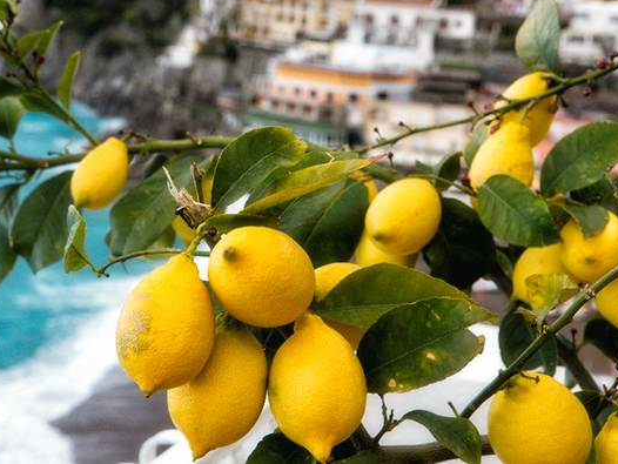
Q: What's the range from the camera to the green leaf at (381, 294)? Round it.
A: Somewhere near 86 centimeters.
